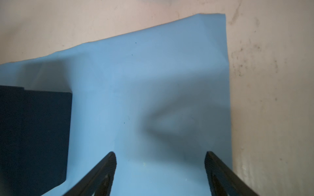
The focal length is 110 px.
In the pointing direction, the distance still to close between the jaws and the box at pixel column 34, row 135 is 32 mm.
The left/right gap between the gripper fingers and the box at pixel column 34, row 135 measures 143 mm left.
